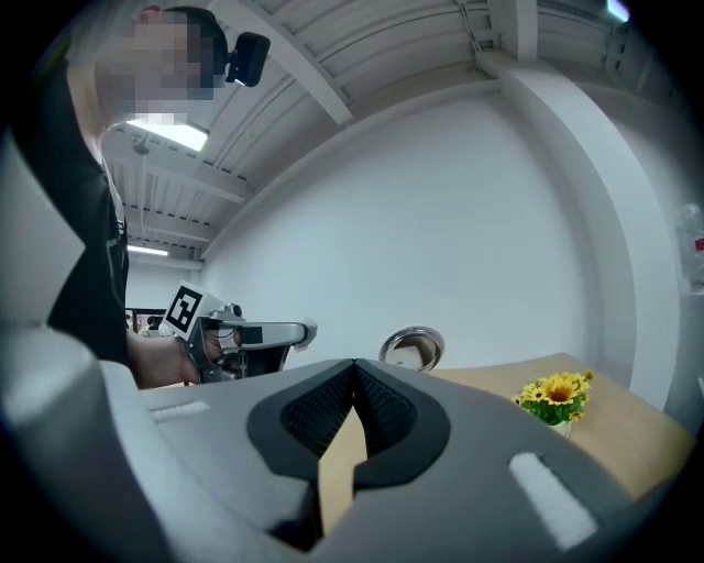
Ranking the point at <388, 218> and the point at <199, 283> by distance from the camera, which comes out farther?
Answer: The point at <199, 283>
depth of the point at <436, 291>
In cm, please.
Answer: About 85.3 cm
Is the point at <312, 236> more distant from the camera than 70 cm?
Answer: Yes
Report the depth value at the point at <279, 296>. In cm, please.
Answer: About 156.2 cm
